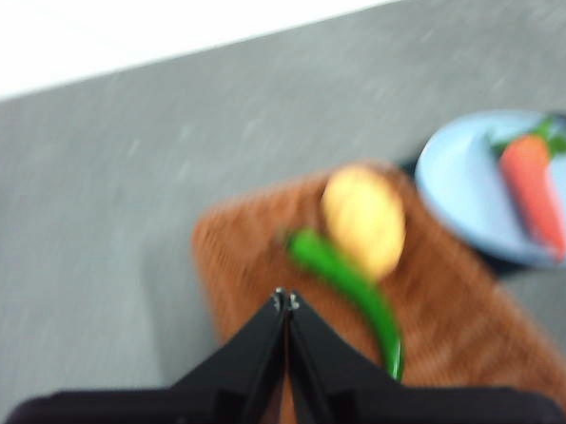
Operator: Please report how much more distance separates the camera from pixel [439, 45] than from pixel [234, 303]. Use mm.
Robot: 320mm behind.
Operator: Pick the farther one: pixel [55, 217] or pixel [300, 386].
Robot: Pixel [55, 217], I'd say.
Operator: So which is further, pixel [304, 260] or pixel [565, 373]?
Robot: Pixel [304, 260] is the farther one.
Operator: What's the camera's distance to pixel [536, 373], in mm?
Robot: 277mm, roughly.
